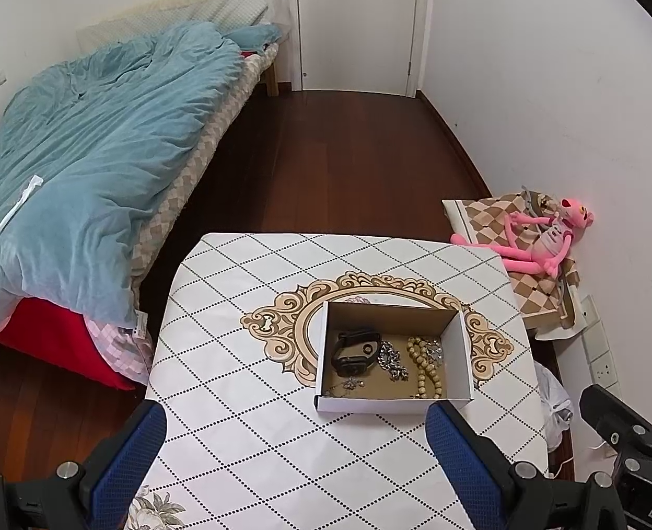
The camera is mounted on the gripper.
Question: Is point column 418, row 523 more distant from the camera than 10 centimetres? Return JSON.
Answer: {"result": true}

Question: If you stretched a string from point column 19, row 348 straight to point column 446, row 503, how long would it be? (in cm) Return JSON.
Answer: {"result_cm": 107.0}

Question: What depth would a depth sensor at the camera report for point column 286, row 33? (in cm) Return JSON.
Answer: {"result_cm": 172.2}

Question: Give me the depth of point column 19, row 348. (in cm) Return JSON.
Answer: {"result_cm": 57.5}

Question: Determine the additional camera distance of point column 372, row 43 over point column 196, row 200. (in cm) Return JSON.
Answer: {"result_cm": 57.1}

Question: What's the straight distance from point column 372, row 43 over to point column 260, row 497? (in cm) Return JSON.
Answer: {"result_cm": 248.7}

